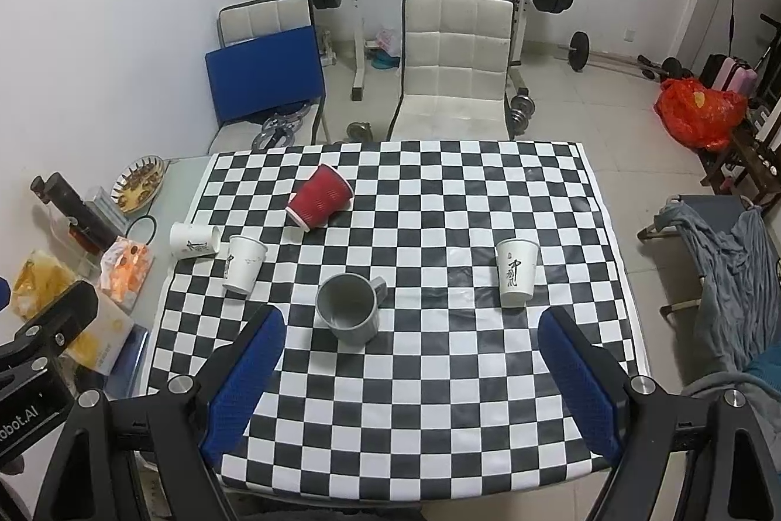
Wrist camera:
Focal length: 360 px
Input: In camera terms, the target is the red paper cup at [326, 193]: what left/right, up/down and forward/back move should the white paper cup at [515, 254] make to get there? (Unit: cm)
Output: 31.7 cm to the left / 10.1 cm up / 7.5 cm forward
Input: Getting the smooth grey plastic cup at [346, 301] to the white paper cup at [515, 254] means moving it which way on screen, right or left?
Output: right
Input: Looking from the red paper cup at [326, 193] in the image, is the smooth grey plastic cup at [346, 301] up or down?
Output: down
